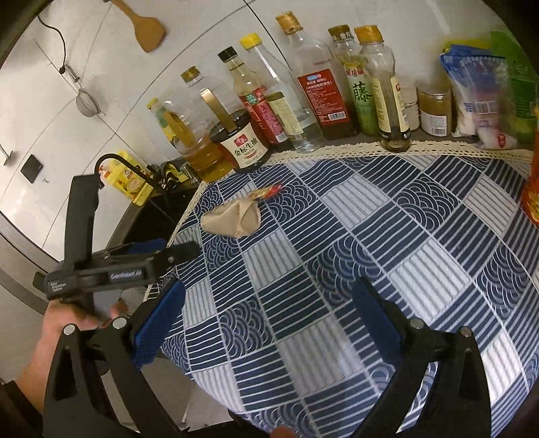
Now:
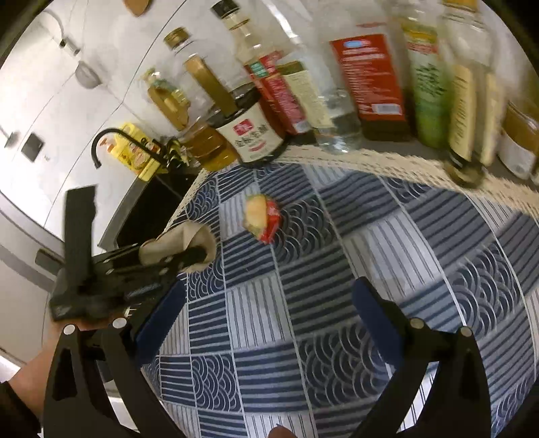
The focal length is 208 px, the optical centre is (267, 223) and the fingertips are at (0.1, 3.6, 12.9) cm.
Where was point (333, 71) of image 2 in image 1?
[301, 97]
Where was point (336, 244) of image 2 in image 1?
[317, 201]
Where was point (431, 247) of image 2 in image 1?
[380, 188]
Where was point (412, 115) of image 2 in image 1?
[355, 117]
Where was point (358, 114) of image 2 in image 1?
[319, 123]
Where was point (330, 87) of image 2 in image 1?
[299, 107]
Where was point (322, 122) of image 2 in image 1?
[296, 130]
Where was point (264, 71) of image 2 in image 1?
[255, 99]
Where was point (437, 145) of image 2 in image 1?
[373, 132]
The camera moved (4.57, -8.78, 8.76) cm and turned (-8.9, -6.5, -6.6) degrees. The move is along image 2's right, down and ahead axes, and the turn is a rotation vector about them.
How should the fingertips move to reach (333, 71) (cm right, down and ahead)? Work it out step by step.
In image 1: (301, 97)
Lens distortion: too large to triangulate
Depth by eye ≈ 17.1 cm
Right of the camera ≈ 7.2 cm
Down from the camera ≈ -16.4 cm
Offset = (right, down, depth) - fingertips = (7.2, -16.4, 17.1) - (0.1, 3.6, 12.9) = (7.1, -20.0, 4.2) cm
Between the fingers? no
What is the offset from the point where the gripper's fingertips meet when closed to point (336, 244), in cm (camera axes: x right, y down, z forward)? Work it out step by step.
In image 1: (317, 201)
Lens distortion: small
With the camera's turn undone = (317, 201) rotated by (8.9, 6.5, 6.6) degrees = (349, 174)
Disparity in y = 174 - 244 = -70 px
Pixels from centre = 174 - 223 = -49 px
Depth = (focal length × move down - pixels from centre × move ahead) / disparity = (208 × (-8.78) - (-49) × 8.76) / (-70) = (-1826.24 - (-429.24)) / (-70) = -1397 / (-70) = 20.0 cm
Right of the camera ≈ 7.0 cm
Down from the camera ≈ 2.1 cm
Offset = (right, down, depth) - fingertips = (7.0, 2.1, 20.0) - (0.1, 3.6, 12.9) = (6.9, -1.5, 7.1) cm
Between the fingers? no
